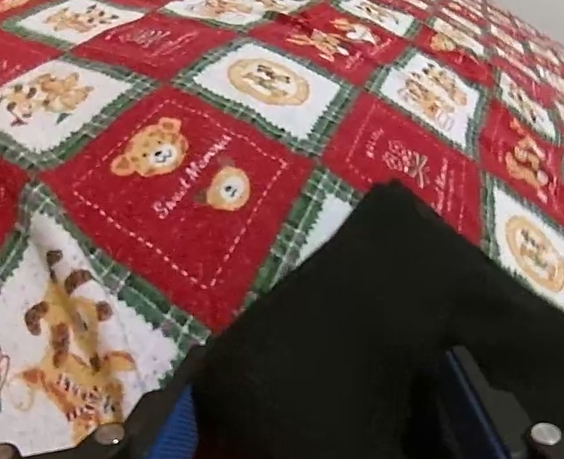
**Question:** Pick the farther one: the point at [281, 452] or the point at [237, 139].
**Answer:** the point at [237, 139]

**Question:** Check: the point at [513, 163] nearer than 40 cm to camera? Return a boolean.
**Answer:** true

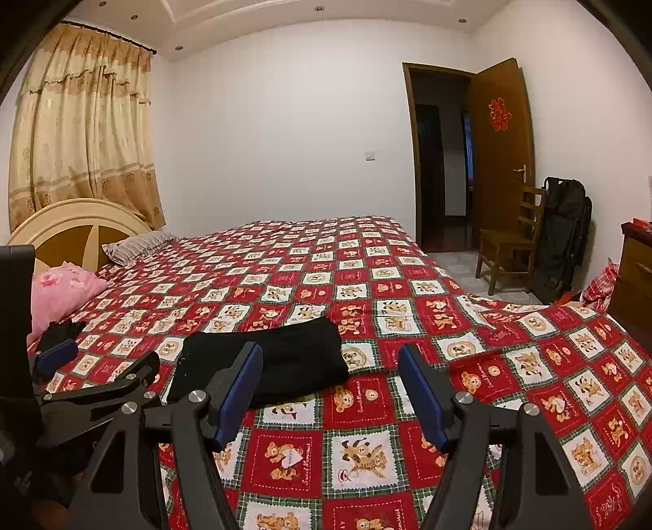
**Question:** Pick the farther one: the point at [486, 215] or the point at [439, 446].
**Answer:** the point at [486, 215]

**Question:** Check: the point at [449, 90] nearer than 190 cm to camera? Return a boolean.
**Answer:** false

